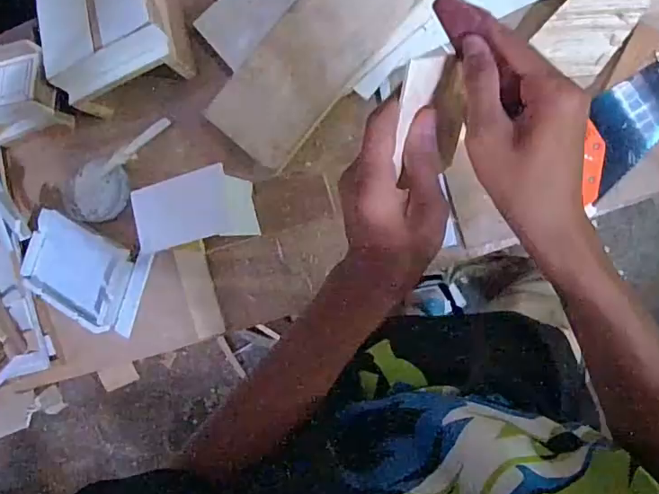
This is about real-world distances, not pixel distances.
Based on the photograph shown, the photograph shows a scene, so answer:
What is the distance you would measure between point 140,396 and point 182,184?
1096 mm

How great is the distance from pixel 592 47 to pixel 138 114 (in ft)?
1.956

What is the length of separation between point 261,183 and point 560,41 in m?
0.408

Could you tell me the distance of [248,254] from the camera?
2.272 feet

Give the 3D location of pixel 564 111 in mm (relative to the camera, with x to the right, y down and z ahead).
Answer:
(125, -72, 271)

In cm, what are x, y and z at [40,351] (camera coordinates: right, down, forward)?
(-41.1, 15.0, 69.5)

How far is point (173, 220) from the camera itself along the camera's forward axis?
0.566 metres

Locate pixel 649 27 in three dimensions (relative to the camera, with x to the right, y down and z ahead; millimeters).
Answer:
(405, -283, 583)

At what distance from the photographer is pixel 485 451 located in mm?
312

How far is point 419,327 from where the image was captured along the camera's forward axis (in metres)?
0.535

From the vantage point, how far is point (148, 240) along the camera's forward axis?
1.871 ft

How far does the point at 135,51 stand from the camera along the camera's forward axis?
1.926ft

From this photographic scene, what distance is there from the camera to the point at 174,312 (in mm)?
691

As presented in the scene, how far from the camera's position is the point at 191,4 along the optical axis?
67.5 cm

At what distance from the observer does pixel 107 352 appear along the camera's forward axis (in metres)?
0.713
